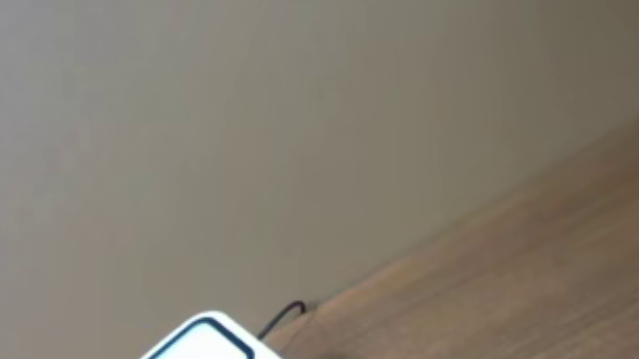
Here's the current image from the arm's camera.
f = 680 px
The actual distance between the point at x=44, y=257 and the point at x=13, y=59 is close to 17.3 centimeters.
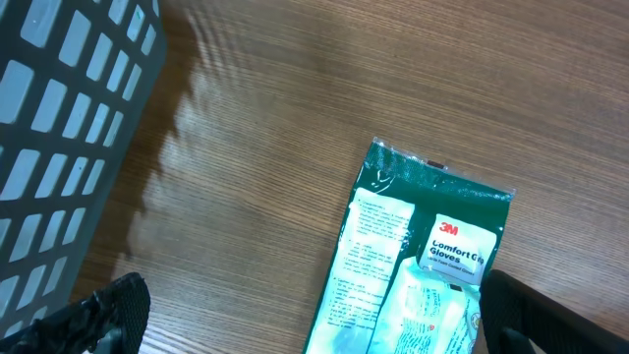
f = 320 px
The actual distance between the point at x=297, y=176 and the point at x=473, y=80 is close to 18.6 centimeters.
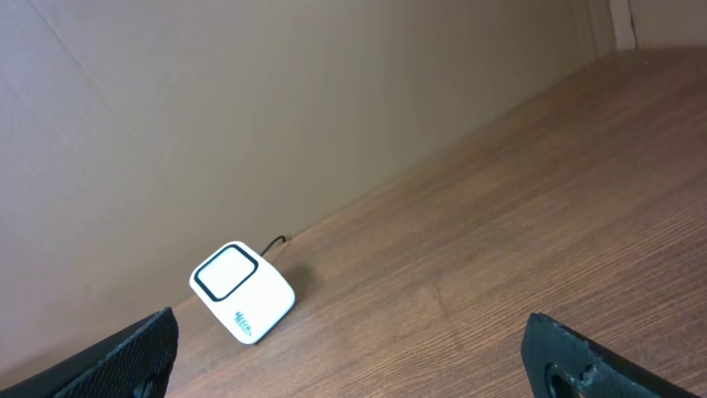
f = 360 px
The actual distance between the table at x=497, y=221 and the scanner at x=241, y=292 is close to 31.3 centimeters.
